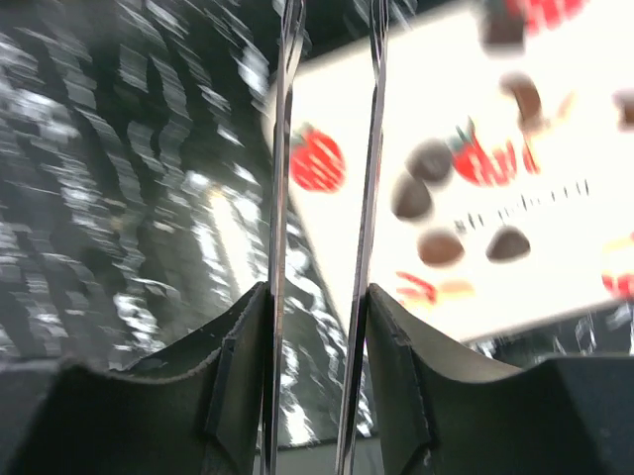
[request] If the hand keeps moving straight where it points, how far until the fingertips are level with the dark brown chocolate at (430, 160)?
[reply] 0.167 meters
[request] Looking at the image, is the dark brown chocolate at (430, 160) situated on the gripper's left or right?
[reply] right
